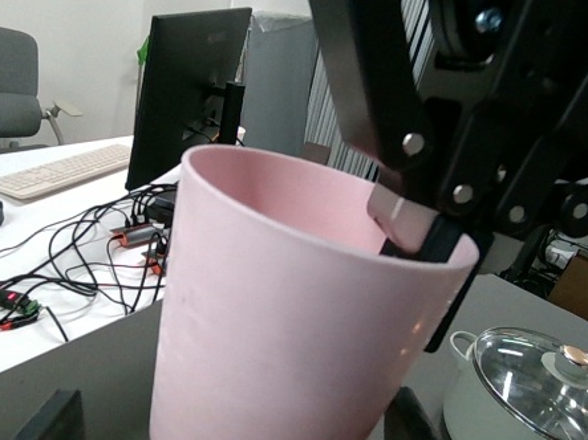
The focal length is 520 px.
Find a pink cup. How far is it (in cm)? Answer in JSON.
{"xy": [294, 330], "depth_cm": 10.8}
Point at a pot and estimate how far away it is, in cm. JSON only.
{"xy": [532, 400], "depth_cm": 65.4}
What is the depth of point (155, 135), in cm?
95.1
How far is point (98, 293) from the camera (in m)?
0.897
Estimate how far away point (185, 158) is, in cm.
12.5
